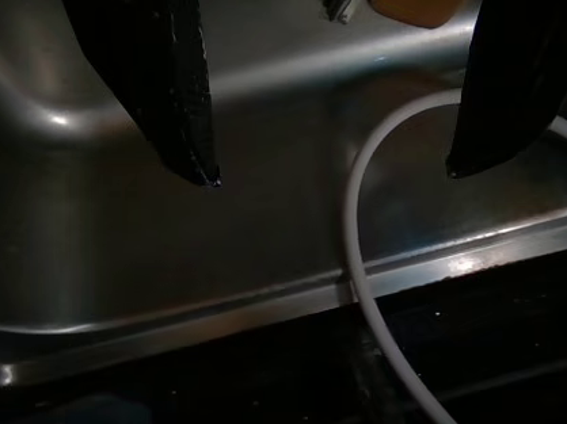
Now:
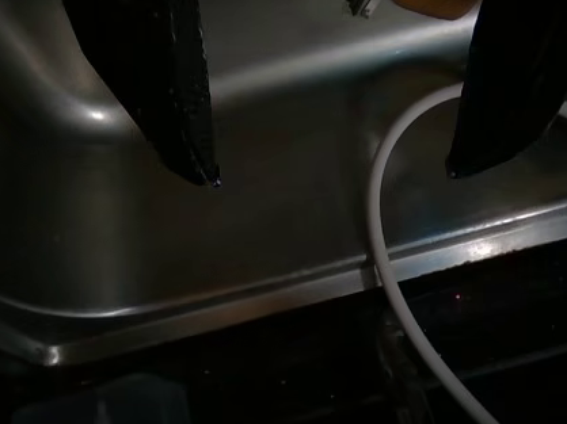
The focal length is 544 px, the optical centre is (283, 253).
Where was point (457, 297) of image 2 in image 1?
[437, 314]
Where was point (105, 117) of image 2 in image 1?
[68, 121]
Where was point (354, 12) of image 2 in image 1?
[331, 18]
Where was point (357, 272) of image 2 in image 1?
[332, 288]
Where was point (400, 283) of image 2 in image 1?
[377, 299]
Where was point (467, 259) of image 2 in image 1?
[447, 274]
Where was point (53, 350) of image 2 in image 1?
[6, 369]
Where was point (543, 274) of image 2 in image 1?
[525, 290]
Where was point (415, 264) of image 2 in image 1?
[393, 280]
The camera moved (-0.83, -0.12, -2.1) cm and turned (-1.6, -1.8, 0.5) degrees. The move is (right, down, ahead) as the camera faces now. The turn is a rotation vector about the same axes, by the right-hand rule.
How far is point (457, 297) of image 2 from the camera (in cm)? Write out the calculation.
Same point in image 1: (437, 314)
Lens distortion: small
Without the rotation = (437, 314) rotated by (1.6, 1.8, -0.5) degrees = (456, 298)
Disparity in x = 456 - 457 = -1 px, too small to triangulate
Depth: about 44.9 cm
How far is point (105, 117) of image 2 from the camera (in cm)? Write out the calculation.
Same point in image 1: (68, 121)
Lens distortion: small
Without the rotation = (68, 121) rotated by (1.6, 1.8, -0.5) degrees = (85, 108)
Disparity in x = 85 - 105 = -20 px
Pixels from centre = 85 - 283 = -198 px
Depth = (focal length * move right - pixels from centre * move ahead) / disparity = (544 * (-0.83) - (-198) * (-2.1)) / (-20) = (-451.52 - 415.8) / (-20) = -867.32 / (-20) = 43.4 cm
